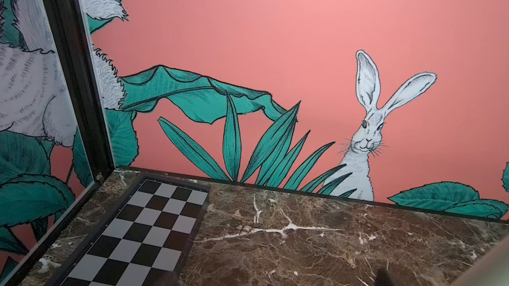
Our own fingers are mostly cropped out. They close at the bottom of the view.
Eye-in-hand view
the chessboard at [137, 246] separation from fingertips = 28.5 centimeters.
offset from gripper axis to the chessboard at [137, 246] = Left 18.3 centimeters and down 15.2 centimeters.
